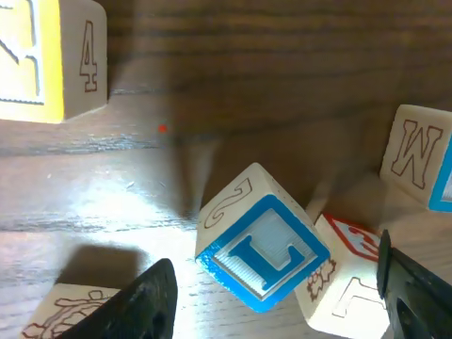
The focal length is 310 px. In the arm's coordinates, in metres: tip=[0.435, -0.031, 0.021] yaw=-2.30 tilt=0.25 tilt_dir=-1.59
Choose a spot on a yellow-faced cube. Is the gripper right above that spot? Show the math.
Yellow-faced cube: at (40, 66)
Going straight down, the gripper lands at: (269, 280)
Offset right in the image ≈ -0.052 m
Offset up in the image ≈ 0.062 m
Image right, in the arm's axes = (cos(yaw), sin(yaw)) = (cos(-2.30), sin(-2.30)) = (-0.666, -0.746)
Image up, in the arm's axes = (-sin(yaw), cos(yaw)) = (0.746, -0.666)
Move = offset right × image right + offset up × image up = -0.052 × (-0.666, -0.746) + 0.062 × (0.746, -0.666) = (0.081, -0.003) m
Target = tip + move = (0.435, -0.031) + (0.081, -0.003) = (0.516, -0.034) m
Distance to move = √(0.081² + (-0.003)²) = 0.081 m
Lined up (within 0.02 m)? 0.081 ≥ 0.02, so no
